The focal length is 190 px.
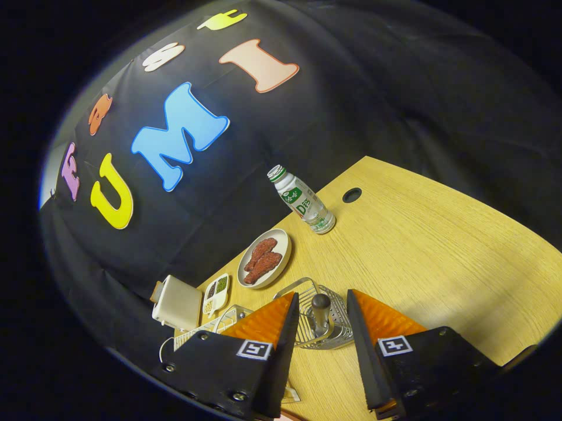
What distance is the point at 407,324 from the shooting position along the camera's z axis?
70 millimetres

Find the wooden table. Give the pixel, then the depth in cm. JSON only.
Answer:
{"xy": [440, 257], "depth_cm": 17.8}

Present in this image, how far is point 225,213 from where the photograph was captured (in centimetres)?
64.1

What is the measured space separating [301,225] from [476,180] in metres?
0.57

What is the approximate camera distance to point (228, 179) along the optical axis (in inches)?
23.51

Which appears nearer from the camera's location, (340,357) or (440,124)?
(340,357)

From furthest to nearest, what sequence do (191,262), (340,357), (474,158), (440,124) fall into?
(191,262) > (440,124) > (474,158) > (340,357)

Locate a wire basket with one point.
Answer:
[337,338]

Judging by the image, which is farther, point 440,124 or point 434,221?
point 440,124

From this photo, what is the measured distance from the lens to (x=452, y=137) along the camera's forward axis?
35.9 cm

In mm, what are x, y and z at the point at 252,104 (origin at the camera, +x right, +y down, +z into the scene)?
(-109, -372, 505)

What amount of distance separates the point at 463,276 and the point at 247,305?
0.45m

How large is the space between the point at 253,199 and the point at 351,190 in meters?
0.32

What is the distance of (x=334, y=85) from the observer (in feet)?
1.57

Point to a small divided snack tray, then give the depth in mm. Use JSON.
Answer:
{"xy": [215, 293], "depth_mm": 546}

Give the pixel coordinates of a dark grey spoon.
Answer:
(320, 316)

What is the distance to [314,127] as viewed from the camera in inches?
21.32

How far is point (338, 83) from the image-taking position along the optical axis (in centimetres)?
47.4

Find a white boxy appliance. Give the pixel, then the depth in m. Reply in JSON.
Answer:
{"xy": [177, 302], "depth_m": 0.506}

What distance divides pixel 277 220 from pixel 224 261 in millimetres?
287

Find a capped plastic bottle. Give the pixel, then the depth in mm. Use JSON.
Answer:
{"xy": [303, 200], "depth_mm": 362}

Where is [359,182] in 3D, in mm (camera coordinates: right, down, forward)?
(199, -86, 458)

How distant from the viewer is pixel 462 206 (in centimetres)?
19.3
